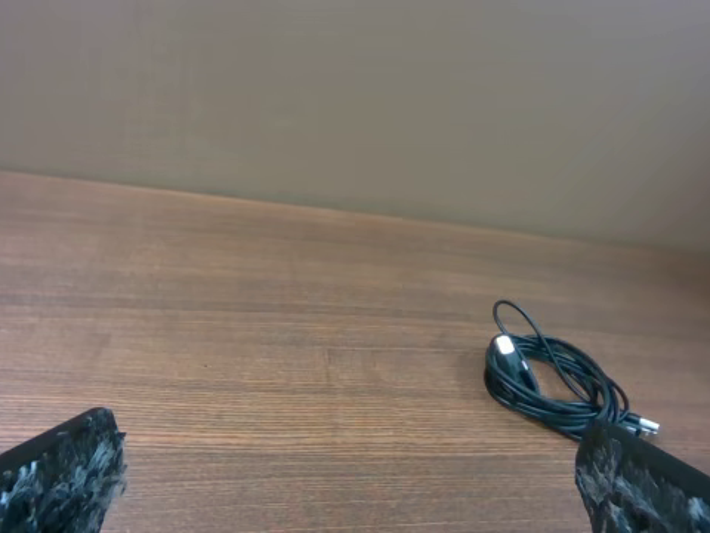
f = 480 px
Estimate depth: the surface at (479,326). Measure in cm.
45.9 cm
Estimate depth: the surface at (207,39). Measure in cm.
51.9 cm
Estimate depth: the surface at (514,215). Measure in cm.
69.1 cm
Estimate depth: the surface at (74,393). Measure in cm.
30.3 cm
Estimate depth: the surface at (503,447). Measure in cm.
33.3 cm
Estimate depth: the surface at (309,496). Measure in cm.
27.3 cm
